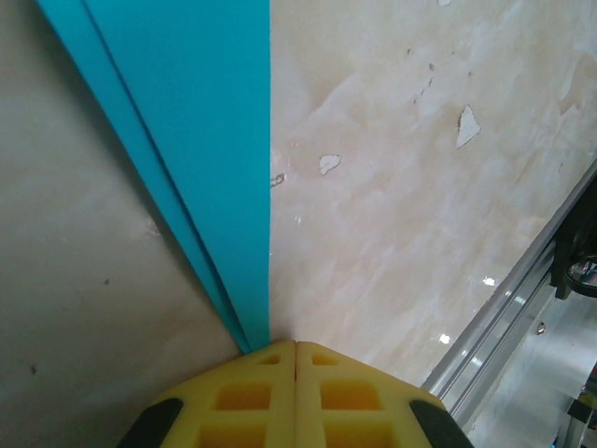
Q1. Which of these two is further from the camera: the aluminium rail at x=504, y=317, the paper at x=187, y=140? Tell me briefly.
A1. The aluminium rail is further.

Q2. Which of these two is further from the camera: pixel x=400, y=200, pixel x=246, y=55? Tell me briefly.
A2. Pixel x=400, y=200 is further.

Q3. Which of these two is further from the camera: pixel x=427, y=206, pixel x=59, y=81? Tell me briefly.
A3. Pixel x=427, y=206 is further.

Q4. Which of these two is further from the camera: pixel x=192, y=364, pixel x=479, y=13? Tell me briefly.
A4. Pixel x=479, y=13 is further.

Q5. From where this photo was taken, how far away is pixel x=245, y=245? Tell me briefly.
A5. About 7.2 centimetres from the camera.

